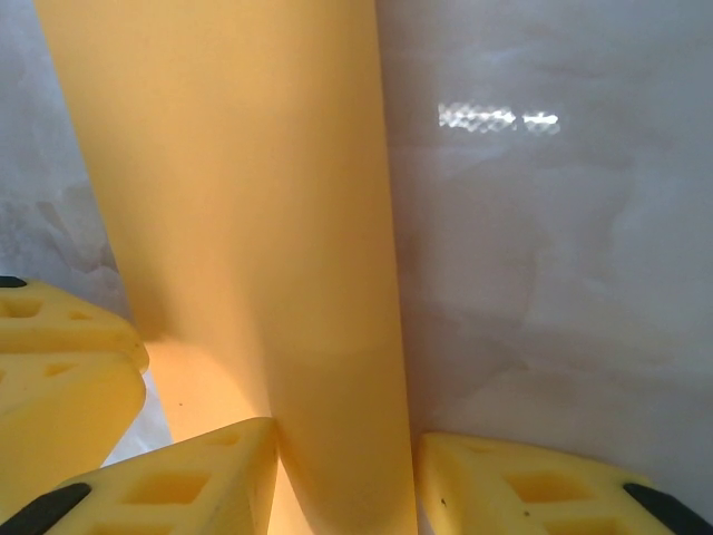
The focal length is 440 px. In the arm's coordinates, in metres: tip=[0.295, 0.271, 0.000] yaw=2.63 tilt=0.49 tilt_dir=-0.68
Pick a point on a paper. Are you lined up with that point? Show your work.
Paper: pixel (245, 201)
Going straight down, the gripper lands at: (359, 437)
Error right in the image ~ -0.016 m
Error up in the image ~ 0.051 m
Image right, in the arm's axes = (cos(yaw), sin(yaw)) = (cos(2.63), sin(2.63)) = (-0.872, 0.490)
Image up, in the arm's axes = (-sin(yaw), cos(yaw)) = (-0.490, -0.872)
Move = error right * image right + error up * image up = -0.016 * (-0.872, 0.490) + 0.051 * (-0.490, -0.872) = (-0.011, -0.052) m
Goal = tip + move = (0.295, 0.271) + (-0.011, -0.052) = (0.284, 0.219) m
Distance to move = sqrt((-0.011)**2 + (-0.052)**2) = 0.053 m
Lined up (within 0.02 m)? 0.053 >= 0.02, so no
